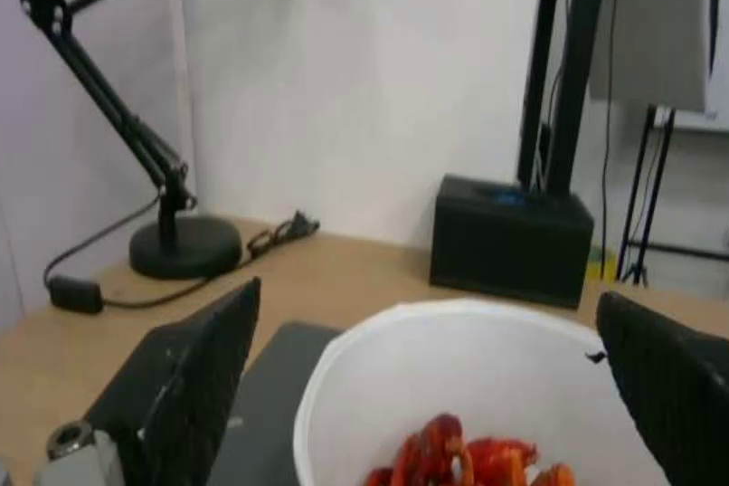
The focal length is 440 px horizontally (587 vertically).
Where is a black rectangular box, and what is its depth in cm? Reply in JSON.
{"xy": [509, 243], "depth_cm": 56.8}
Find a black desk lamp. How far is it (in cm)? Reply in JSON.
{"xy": [177, 247], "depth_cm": 58.0}
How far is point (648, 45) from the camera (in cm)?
153.7
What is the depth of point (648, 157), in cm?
259.3
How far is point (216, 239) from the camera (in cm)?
61.1
